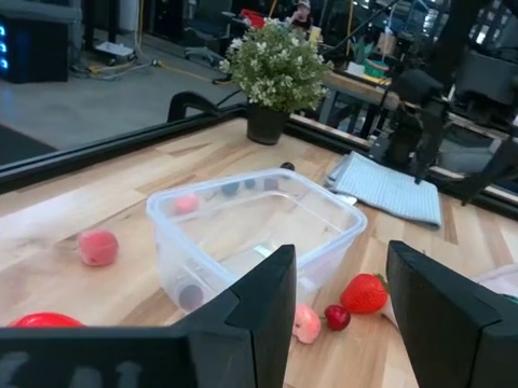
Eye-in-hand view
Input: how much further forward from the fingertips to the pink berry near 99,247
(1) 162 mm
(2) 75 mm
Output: 1
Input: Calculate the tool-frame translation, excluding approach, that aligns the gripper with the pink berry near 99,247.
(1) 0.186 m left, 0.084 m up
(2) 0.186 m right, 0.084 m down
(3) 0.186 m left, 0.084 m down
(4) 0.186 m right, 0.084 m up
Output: 3
